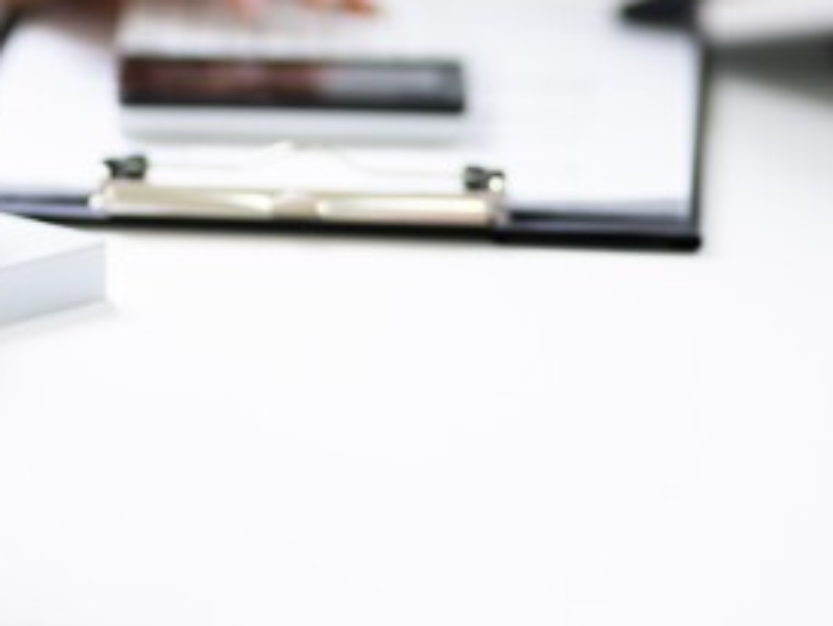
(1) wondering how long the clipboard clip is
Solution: About 0.11 m.
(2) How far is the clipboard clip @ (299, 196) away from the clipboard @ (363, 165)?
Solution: About 0.04 m.
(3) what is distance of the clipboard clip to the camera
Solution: About 1.23 m.
